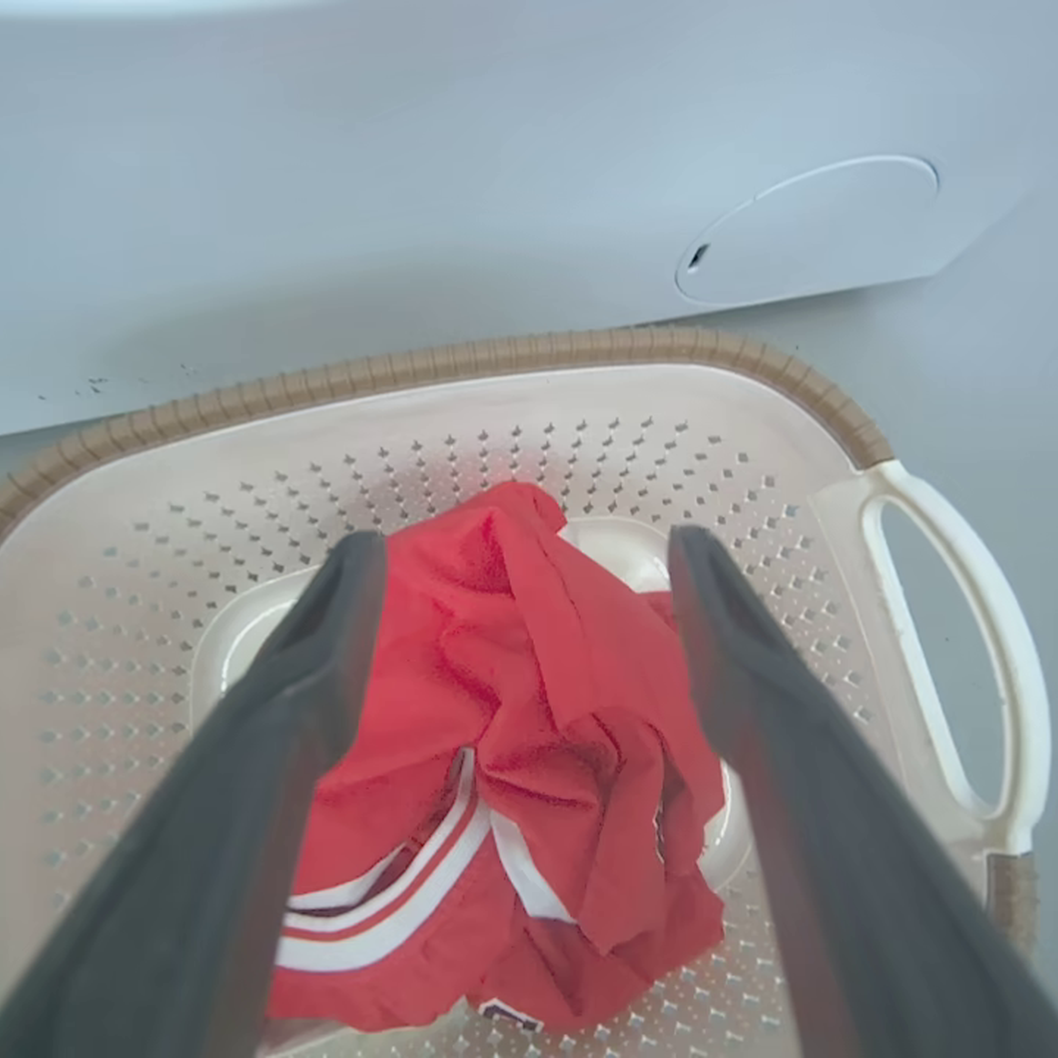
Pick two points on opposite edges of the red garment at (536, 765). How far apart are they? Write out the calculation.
Physical span: about 16.3 cm
Opposite edges: (488, 1000), (581, 552)
Span in the image = sqrt((581 - 488)^2 + (1000 - 552)^2) = 458 px
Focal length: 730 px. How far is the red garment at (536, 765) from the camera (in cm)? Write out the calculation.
Depth = focal length * physical span / span in the image = 730 * 16.3 / 458 = 26.0 cm
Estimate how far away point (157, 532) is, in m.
0.258
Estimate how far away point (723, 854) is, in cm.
30.9
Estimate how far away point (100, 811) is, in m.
0.238
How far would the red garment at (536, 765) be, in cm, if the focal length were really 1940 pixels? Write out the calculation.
Depth = focal length * physical span / span in the image = 1940 * 16.3 / 458 = 69.0 cm
